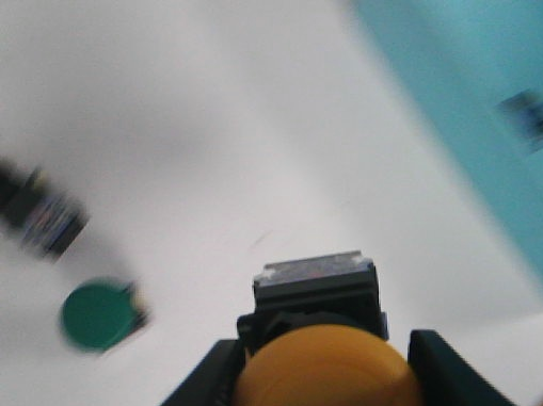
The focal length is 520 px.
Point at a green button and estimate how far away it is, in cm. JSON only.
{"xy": [100, 317], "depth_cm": 29.4}
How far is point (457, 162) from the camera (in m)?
0.418
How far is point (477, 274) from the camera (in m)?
0.425
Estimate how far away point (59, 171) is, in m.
0.376
